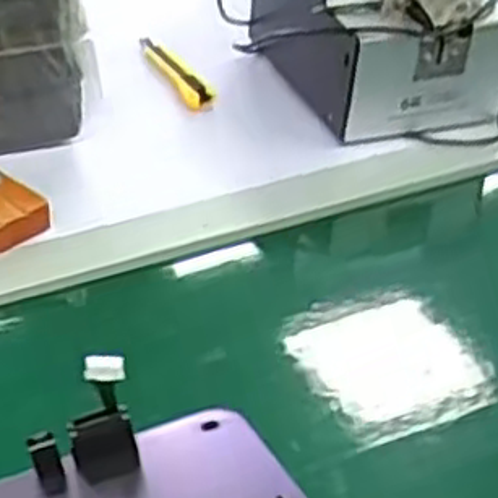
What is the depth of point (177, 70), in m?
0.79
